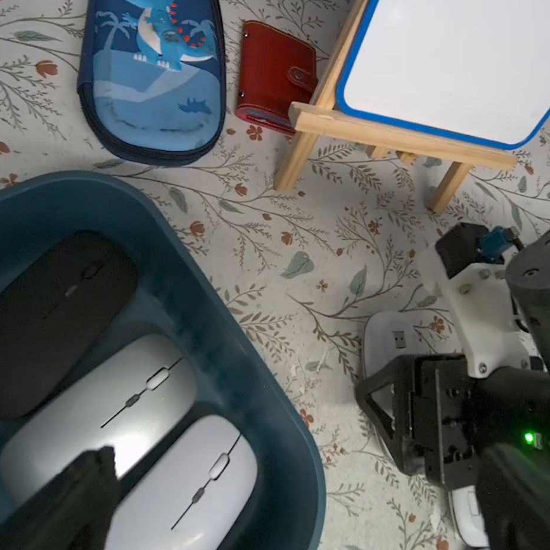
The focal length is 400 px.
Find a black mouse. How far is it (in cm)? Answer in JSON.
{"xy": [49, 315], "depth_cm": 22.9}
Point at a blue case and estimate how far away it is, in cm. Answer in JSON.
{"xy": [152, 68], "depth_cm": 31.1}
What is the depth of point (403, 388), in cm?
24.7
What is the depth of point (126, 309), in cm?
27.2
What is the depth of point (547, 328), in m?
0.16
